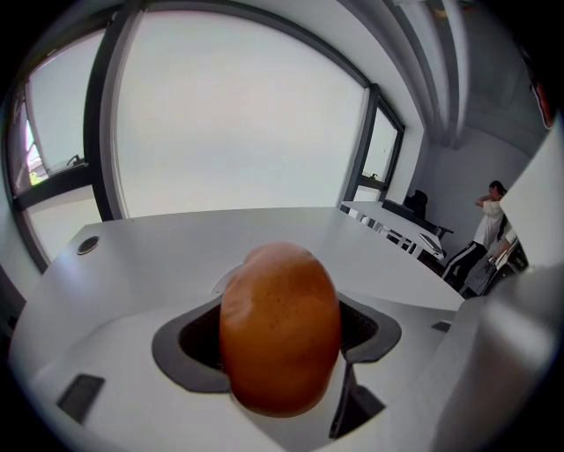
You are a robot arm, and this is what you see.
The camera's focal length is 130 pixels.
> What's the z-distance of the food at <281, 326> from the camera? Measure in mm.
55mm
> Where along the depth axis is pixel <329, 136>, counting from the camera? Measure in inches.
32.2in
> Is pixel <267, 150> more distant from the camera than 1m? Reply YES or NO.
NO
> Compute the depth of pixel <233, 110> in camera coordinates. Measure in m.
0.495m
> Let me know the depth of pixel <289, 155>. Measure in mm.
760mm
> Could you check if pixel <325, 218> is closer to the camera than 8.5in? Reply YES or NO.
NO
